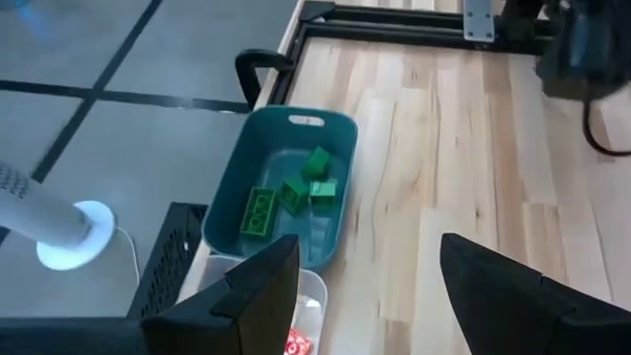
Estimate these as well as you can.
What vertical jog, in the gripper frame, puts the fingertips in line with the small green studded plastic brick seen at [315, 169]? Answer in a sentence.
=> For the arm to point straight at the small green studded plastic brick seen at [315, 169], its up/down shift in the end effector's frame is 6.9 cm down.
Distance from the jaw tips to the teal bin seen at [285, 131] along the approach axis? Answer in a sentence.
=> The along-axis distance from the fingertips to the teal bin seen at [285, 131] works out to 37.3 cm.
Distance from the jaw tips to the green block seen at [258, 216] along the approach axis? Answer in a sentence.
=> The along-axis distance from the fingertips to the green block seen at [258, 216] works out to 29.3 cm.
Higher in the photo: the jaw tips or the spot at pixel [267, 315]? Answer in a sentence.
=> The jaw tips are higher in the photo.
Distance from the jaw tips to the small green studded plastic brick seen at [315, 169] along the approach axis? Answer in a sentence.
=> The along-axis distance from the fingertips to the small green studded plastic brick seen at [315, 169] works out to 33.3 cm.
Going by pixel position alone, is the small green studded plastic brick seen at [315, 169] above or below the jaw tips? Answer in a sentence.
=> The small green studded plastic brick seen at [315, 169] appears above the jaw tips in the photo.
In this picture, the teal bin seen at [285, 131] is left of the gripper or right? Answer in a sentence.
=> To bring the tool in line with the teal bin seen at [285, 131], nudge it left.
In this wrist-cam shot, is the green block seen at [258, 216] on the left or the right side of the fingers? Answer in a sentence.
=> The side of the gripper that the green block seen at [258, 216] is on is the left.
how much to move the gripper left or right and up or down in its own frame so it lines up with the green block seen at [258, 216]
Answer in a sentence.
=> In the gripper frame, pointing the fingers straight at the green block seen at [258, 216] calls for a shift of 11.0 cm to the left and 11.8 cm down.
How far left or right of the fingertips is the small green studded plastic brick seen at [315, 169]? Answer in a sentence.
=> The horizontal offset in the image from the tool tip to the small green studded plastic brick seen at [315, 169] is 4.1 cm to the left.
